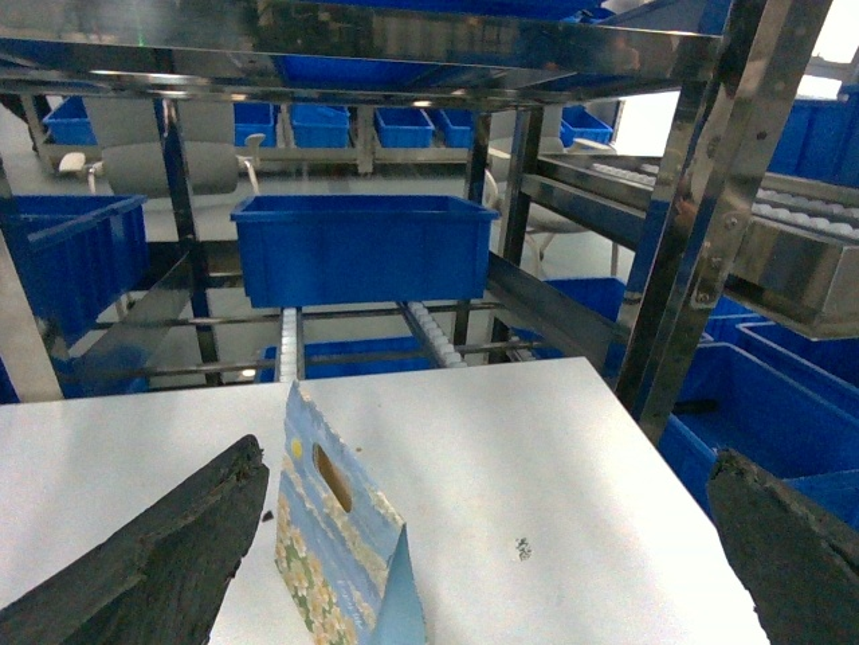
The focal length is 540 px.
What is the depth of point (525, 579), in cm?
39.3
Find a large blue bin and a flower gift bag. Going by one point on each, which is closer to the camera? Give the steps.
Large blue bin: pixel (314, 249), depth ≈ 93.6 cm
Flower gift bag: pixel (344, 565), depth ≈ 28.8 cm
Compare the depths: 28.8 < 93.6
Closer: flower gift bag
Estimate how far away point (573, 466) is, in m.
0.500
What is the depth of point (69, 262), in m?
0.771
